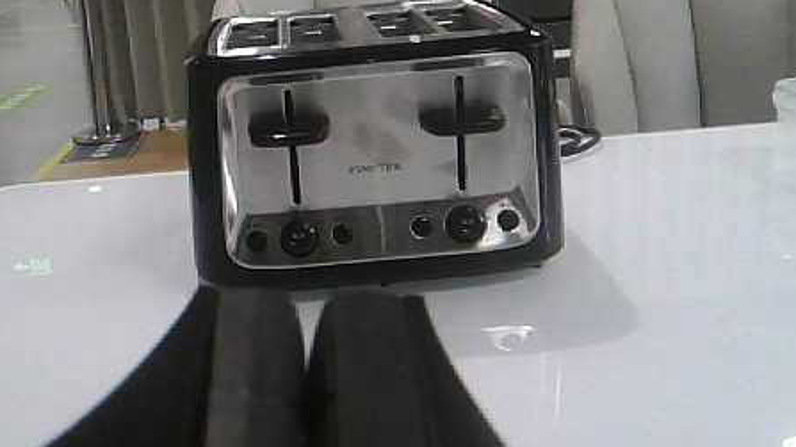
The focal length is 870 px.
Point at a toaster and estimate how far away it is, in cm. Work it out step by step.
Pixel: (374, 141)
Endpoints: (190, 157), (555, 130)
Apparent size = √((555 - 190)² + (157 - 130)²) = 366 px
Physical size ≈ 25.1 cm
Depth = focal length · physical size / apparent size = 870 · 25.1 / 366 = 59.7 cm
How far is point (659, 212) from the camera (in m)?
0.73
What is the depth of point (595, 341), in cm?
53.4
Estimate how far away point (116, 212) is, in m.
0.84
